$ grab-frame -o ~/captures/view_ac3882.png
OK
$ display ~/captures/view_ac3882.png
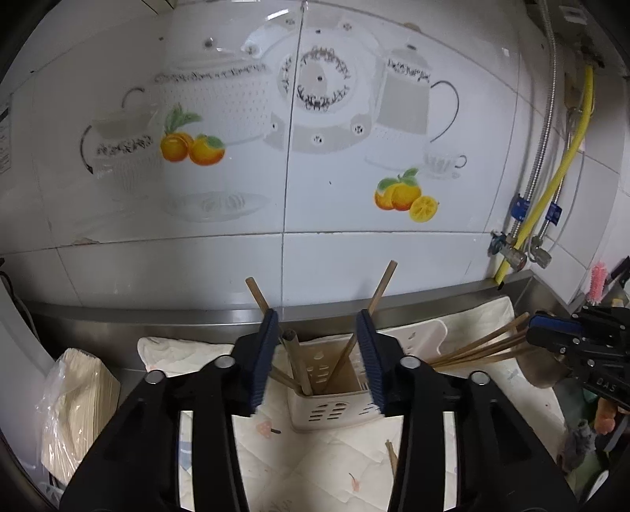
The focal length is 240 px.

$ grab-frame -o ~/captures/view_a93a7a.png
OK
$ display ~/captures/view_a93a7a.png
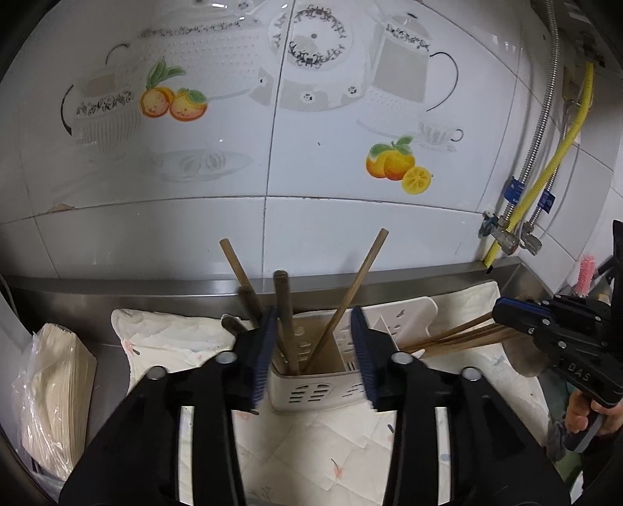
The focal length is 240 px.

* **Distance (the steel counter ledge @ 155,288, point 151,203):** 0.107 metres.
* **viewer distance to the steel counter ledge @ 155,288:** 0.243 metres.
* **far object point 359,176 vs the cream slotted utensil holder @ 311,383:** Point 359,176.
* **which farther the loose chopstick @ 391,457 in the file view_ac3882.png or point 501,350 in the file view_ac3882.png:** The loose chopstick @ 391,457 in the file view_ac3882.png.
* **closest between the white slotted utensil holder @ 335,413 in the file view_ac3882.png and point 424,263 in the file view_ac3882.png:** The white slotted utensil holder @ 335,413 in the file view_ac3882.png.
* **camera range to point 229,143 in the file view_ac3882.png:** 0.196 metres.
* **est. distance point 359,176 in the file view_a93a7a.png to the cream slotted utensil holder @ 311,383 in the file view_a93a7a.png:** 0.209 metres.
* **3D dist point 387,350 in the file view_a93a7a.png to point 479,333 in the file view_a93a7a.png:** 0.181 metres.
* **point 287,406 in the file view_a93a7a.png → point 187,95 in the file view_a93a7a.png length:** 0.333 metres.
